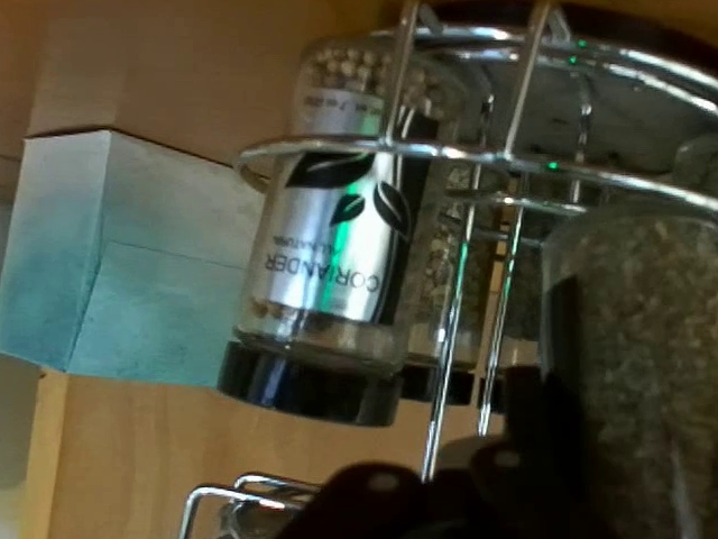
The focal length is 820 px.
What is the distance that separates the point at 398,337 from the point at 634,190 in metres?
0.067

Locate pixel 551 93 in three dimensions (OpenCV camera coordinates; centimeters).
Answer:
(5.0, -4.5, 20.9)

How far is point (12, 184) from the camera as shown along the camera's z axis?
751 millimetres

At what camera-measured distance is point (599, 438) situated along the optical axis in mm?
150

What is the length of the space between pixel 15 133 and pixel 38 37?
219 millimetres

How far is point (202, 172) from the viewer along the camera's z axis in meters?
0.480

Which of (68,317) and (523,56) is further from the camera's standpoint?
(68,317)

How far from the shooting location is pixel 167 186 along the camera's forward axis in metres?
0.468

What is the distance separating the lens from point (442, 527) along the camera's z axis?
4.49 inches

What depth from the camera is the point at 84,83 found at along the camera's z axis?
14.13 inches

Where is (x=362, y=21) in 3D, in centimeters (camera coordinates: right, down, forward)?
(0.2, -6.6, 22.4)

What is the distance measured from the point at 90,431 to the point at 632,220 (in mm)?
592

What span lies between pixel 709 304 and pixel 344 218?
0.083 meters

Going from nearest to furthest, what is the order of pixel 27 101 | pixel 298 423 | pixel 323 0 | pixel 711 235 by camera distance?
pixel 711 235
pixel 323 0
pixel 27 101
pixel 298 423

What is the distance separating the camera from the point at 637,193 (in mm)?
171

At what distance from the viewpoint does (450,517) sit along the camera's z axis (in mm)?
116

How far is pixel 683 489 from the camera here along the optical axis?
0.141 meters

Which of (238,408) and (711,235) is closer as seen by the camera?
(711,235)

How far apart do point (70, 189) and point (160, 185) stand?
0.142ft

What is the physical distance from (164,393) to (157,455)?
46mm

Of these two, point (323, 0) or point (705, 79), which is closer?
point (705, 79)

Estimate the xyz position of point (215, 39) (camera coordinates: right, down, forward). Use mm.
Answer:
(-42, -70, 265)

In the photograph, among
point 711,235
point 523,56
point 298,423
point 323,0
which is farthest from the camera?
point 298,423
